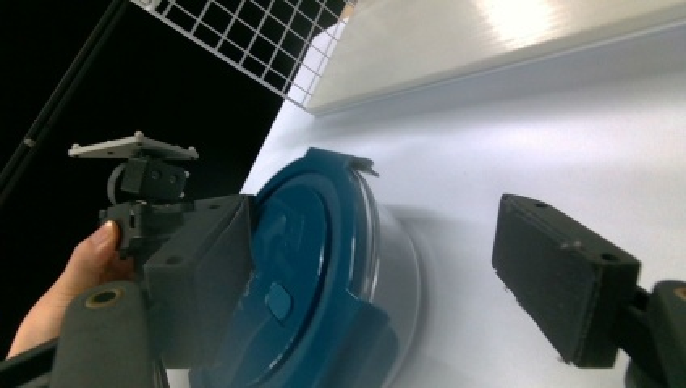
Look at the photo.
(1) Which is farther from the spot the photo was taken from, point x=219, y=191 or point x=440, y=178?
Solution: Point x=219, y=191 is further.
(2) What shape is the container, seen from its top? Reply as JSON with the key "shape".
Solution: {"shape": "round"}
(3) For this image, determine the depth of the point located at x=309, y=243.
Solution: It's about 167 mm away.
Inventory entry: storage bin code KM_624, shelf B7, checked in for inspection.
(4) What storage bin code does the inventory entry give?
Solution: The storage bin code is KM_624.
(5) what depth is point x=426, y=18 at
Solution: Roughly 273 mm.
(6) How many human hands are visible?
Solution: There is one hand visible.
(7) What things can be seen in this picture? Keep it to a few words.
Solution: Lidded container, gripper jaws, wire grid, hand, white surface
